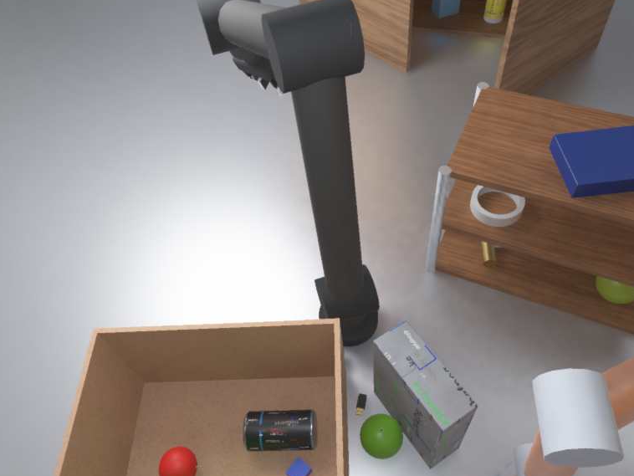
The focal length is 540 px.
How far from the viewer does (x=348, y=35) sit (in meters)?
0.588

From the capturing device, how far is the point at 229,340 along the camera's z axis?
0.883m

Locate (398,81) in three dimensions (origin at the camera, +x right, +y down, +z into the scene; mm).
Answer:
(228, -437, 1502)

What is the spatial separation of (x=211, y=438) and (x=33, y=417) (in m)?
0.357

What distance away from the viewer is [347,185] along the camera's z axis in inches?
29.80

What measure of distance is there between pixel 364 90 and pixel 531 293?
28.94 inches

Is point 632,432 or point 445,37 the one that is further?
point 445,37

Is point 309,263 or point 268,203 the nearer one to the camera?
point 309,263

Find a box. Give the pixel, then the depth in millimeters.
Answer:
[421, 394], 756 millimeters

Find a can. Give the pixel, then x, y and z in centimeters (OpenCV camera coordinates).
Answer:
(280, 430), at (-6.1, 32.3, 89.5)

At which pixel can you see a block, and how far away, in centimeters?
[299, 472], 89.6 centimeters

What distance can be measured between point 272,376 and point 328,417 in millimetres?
130

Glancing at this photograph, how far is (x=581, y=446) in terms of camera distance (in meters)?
0.509

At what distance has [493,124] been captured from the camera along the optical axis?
944 millimetres

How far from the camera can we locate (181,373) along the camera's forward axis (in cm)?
99.9

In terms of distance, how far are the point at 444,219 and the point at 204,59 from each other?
1.004 m

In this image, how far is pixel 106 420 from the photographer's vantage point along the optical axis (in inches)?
34.54

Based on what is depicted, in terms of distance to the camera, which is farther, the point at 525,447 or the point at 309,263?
the point at 309,263

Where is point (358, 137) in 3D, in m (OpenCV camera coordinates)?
(0.107, -0.259, 1.385)

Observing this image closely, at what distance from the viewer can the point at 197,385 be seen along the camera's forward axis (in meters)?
1.024
